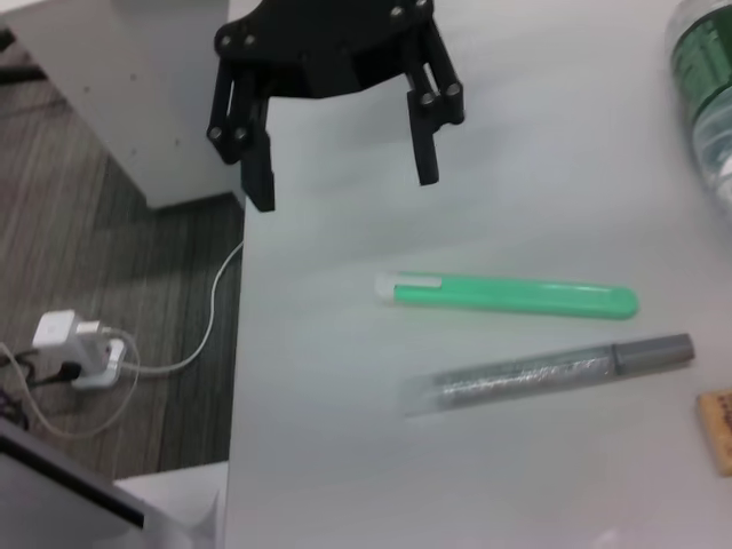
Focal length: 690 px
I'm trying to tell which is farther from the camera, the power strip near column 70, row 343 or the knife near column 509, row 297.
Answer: The farther one is the power strip.
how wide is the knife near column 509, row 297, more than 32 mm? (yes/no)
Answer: no
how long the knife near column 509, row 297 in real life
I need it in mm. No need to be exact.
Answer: Approximately 130 mm.
